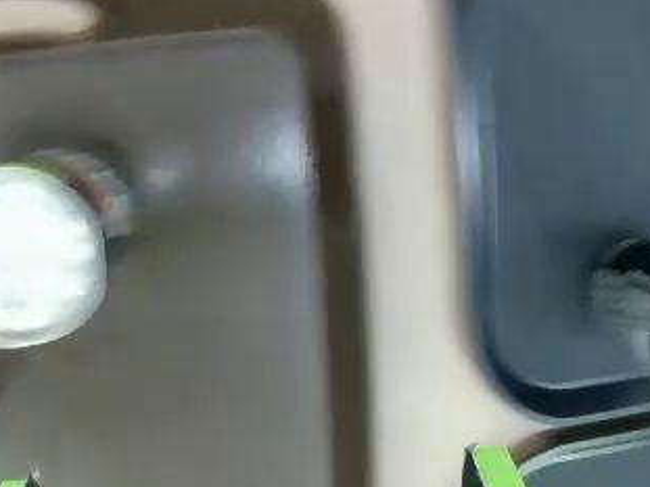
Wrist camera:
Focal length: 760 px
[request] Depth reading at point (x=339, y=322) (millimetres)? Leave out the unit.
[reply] 337
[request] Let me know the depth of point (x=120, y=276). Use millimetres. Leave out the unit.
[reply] 320
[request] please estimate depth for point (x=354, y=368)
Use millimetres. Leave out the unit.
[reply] 343
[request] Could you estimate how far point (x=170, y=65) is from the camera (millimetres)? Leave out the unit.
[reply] 304
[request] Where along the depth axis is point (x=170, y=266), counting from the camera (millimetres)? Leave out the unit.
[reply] 322
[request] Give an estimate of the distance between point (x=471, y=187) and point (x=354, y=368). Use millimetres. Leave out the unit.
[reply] 97
